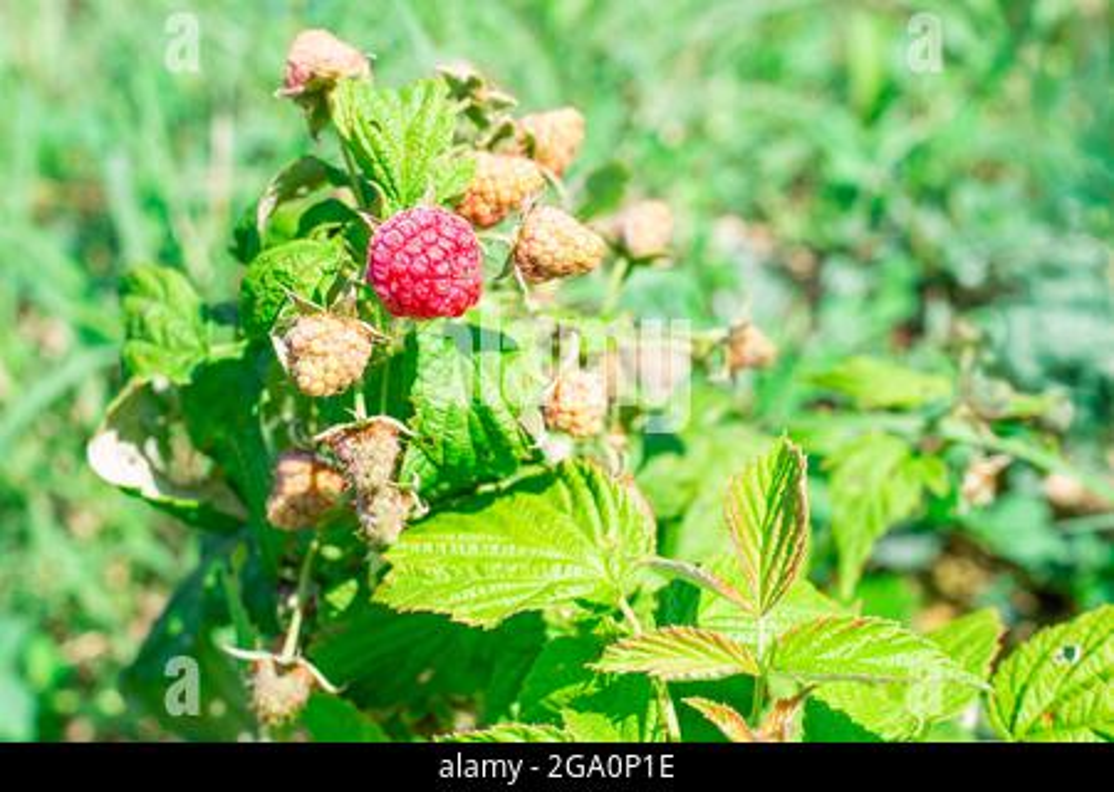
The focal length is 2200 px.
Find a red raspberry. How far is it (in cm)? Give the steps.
Pixel: (424, 263)
Edge pixels: (372, 238), (479, 293)
Apparent span = √((479 - 372)² + (293 - 238)²) = 120 px
Physical span ≈ 1.9 cm
Depth = focal length · physical span / apparent span = 2200 · 1.9 / 120 = 34.8 cm
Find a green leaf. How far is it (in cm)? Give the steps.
Pixel: (523, 548)
Edge pixels: (379, 587), (652, 518)
Apparent span = √((652 - 379)² + (587 - 518)²) = 282 px
Physical span ≈ 4.7 cm
Depth = focal length · physical span / apparent span = 2200 · 4.7 / 282 = 36.7 cm
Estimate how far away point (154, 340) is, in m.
0.403
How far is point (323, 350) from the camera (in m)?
0.346
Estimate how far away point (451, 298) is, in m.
0.349
